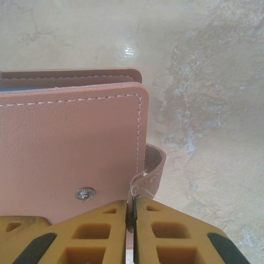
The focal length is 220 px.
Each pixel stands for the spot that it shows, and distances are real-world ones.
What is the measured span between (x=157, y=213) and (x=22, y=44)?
465 mm

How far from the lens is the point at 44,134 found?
0.246ft

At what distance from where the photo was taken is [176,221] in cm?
7.2

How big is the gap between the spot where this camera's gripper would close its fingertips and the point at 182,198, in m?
0.17

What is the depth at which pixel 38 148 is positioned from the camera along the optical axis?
78mm

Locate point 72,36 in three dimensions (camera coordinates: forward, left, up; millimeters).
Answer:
(373, 103, 165)

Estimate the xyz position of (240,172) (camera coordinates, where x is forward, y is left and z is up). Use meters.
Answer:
(0.228, -0.115, -0.042)

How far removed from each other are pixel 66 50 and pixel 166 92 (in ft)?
0.67

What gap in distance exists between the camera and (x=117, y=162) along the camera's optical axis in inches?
3.50

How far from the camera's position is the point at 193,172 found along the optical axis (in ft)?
0.81

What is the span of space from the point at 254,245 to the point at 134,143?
0.20 meters

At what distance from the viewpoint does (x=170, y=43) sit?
11.57 inches

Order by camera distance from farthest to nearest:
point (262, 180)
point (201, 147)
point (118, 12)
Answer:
point (118, 12)
point (201, 147)
point (262, 180)

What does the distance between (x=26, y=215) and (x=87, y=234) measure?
0.155ft

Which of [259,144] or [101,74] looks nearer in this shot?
[101,74]

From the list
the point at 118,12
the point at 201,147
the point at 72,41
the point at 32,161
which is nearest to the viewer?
the point at 32,161

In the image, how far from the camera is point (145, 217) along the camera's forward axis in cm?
7.3

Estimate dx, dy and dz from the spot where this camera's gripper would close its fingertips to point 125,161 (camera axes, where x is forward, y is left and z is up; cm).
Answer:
(-0.5, 0.3, 2.1)

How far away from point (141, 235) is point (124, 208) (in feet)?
0.06

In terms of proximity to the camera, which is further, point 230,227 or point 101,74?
point 230,227

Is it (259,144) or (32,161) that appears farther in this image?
(259,144)

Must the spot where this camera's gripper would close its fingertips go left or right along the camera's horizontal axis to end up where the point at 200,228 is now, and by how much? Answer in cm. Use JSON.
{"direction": "right", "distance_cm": 2.1}

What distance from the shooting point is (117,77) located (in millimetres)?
92

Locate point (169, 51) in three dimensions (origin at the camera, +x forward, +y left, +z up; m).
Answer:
(0.292, -0.050, 0.109)

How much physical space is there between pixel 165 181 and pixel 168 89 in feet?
0.38

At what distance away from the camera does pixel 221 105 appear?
25.0 centimetres

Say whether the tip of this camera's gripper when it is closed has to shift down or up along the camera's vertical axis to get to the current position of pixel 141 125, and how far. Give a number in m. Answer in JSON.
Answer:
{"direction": "up", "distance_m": 0.036}
